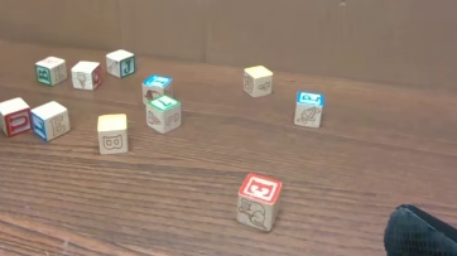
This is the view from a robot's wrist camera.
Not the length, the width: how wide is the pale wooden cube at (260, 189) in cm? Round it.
3
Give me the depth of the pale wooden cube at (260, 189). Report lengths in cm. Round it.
34
